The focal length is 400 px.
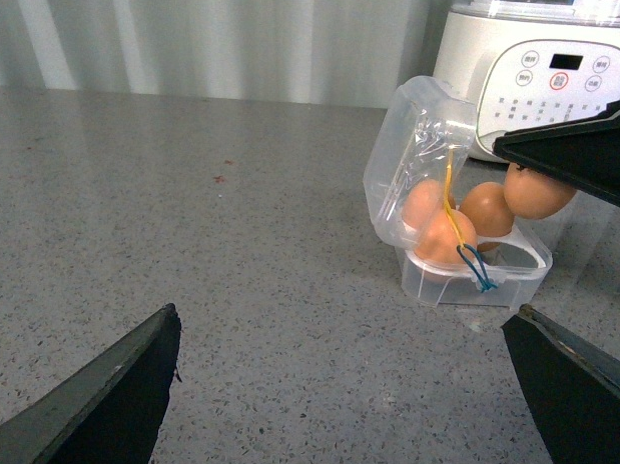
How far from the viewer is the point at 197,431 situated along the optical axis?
19.2 centimetres

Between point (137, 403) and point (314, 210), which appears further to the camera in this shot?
point (314, 210)

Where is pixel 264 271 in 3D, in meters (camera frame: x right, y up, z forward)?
(-0.034, -0.030, 0.302)

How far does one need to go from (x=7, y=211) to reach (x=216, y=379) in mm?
285

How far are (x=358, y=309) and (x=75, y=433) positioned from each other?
0.729 feet

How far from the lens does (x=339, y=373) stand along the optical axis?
0.23 meters

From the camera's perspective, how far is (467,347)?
0.25m

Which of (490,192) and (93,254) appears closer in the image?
(490,192)

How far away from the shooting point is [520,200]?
246 millimetres

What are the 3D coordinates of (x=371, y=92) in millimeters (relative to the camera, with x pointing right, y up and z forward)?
(111, 254, 728)

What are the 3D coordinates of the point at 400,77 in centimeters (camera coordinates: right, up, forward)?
(16.0, 27.5, 71.1)

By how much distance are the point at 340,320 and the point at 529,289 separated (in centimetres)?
13.0

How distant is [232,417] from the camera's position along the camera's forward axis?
19.9 centimetres

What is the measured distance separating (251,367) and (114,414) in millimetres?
161

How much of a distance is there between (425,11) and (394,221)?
0.55m

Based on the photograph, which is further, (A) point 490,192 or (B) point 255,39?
(B) point 255,39

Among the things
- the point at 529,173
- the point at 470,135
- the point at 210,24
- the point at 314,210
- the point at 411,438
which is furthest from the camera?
the point at 210,24

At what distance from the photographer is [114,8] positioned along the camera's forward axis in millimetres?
678

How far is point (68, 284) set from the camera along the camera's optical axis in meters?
0.28

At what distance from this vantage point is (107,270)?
0.29 m

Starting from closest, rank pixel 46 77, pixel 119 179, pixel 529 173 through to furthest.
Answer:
pixel 529 173 < pixel 119 179 < pixel 46 77

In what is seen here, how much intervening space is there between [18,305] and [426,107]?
0.28 metres

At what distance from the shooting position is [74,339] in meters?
0.24
